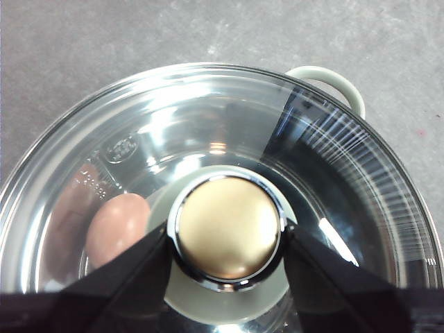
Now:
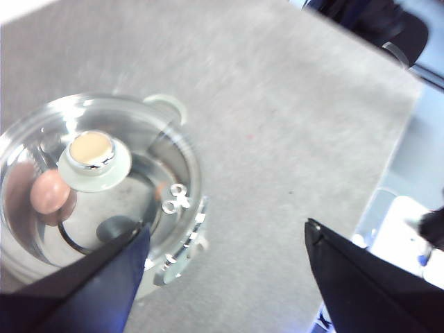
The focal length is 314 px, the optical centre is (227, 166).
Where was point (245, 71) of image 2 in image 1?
[405, 22]
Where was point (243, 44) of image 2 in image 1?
out of view
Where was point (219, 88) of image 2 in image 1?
[367, 48]
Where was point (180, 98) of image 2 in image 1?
[306, 63]
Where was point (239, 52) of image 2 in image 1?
out of view
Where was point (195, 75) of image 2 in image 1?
[329, 26]
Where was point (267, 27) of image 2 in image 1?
out of view
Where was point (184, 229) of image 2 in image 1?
out of view
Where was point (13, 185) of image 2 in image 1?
[56, 235]
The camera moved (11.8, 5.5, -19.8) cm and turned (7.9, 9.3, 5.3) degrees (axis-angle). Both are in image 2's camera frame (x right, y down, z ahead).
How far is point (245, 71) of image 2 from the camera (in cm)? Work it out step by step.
Same point in image 1: (405, 22)
Lens distortion: small
With the camera's turn undone = (405, 22) rotated by (-7.9, -9.3, -5.3) degrees = (326, 68)
Parallax in x = 326 - 245 = 81 px
Pixels from centre = 326 - 227 = 99 px
Depth = (focal length * move right - pixels from centre * move ahead) / parallax = (314 * 11.8 - 99 * (-19.8)) / 81 = (3705.2 - (-1960.2)) / 81 = 5665.4 / 81 = 69.9 cm
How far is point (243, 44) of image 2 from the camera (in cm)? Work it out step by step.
Same point in image 1: out of view, so can't triangulate
Depth by eye: about 75.1 cm
